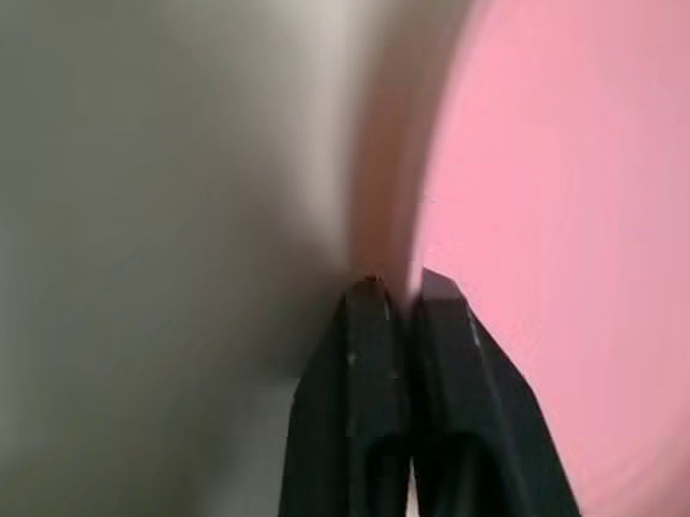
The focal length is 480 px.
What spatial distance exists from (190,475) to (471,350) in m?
0.05

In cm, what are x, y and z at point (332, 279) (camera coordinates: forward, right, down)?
(9.4, -0.2, 0.4)

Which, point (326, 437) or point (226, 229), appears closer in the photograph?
point (326, 437)

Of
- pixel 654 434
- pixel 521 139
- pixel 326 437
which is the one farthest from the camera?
pixel 654 434

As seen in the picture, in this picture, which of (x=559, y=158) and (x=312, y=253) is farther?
(x=559, y=158)

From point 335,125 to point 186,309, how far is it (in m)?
0.04

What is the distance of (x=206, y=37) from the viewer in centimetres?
7.7

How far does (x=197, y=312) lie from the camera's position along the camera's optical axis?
81 millimetres

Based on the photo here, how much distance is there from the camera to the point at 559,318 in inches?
5.02

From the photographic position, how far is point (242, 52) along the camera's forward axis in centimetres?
8.0

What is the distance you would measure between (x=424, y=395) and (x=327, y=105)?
55mm

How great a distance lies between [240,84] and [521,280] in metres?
0.08

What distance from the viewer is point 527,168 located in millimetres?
111

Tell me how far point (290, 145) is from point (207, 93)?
0.02m

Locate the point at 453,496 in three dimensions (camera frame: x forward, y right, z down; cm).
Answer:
(6.2, 1.4, 3.1)

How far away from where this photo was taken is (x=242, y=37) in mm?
79

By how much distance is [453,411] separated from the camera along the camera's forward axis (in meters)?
0.06

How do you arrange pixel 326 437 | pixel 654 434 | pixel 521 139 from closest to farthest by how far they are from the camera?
pixel 326 437 → pixel 521 139 → pixel 654 434

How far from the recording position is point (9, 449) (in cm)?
6.9

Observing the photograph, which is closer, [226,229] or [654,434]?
[226,229]

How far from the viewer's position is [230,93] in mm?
80

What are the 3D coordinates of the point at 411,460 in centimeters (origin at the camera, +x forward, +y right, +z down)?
(6.9, 1.0, 2.9)

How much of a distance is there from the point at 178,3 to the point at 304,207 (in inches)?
1.52
